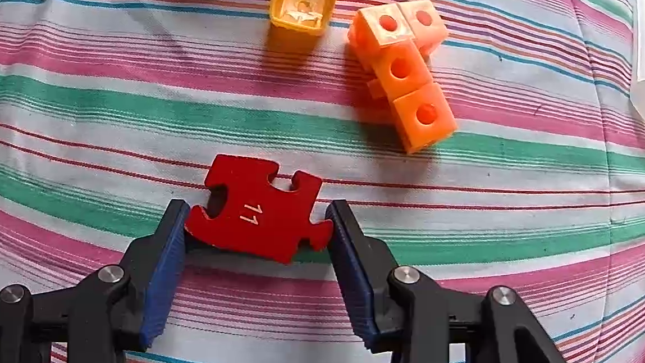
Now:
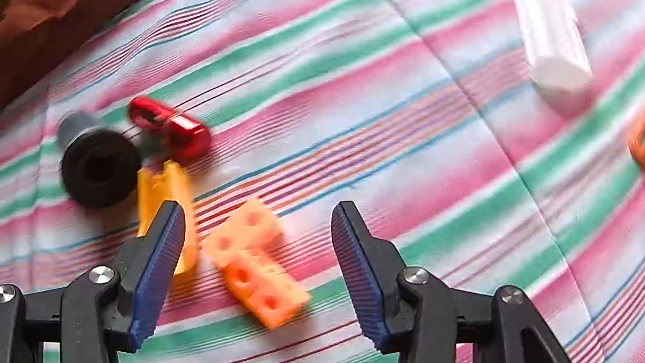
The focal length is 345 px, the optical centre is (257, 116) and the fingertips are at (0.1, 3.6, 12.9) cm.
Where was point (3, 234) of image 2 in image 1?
out of view
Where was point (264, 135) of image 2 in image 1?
out of view
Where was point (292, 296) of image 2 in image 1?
[450, 118]
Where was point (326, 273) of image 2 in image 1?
[462, 122]
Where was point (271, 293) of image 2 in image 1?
[432, 102]
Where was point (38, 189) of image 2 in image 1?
out of view
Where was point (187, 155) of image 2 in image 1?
out of view
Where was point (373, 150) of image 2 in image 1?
[521, 43]
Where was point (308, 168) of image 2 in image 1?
[466, 17]
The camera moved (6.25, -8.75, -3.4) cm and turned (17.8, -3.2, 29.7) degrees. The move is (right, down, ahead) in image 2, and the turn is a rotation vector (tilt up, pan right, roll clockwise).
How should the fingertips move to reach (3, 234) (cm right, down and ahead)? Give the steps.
Same point in image 1: out of view, so can't triangulate
Estimated depth ≈ 23.8 cm
Right of the camera ≈ -23.2 cm
Down from the camera ≈ 10.8 cm
Offset = (right, down, depth) − fingertips = (-23.2, 10.8, 23.8) − (0.1, 3.6, 12.9) = (-23.3, 7.2, 10.9) cm
Between the fingers? no
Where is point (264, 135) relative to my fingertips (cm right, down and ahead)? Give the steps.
Same point in image 1: out of view, so can't triangulate
Estimated depth ≈ 22.1 cm
Right of the camera = (x − centre x) × depth / focal length = (264 − 257) × 22.1 / 345 = 0.4 cm
Down from the camera = (y − centre y) × depth / focal length = (135 − 116) × 22.1 / 345 = 1.2 cm
Offset = (right, down, depth) − fingertips = (0.4, 1.2, 22.1) − (0.1, 3.6, 12.9) = (0.3, -2.4, 9.2) cm
Between the fingers? no
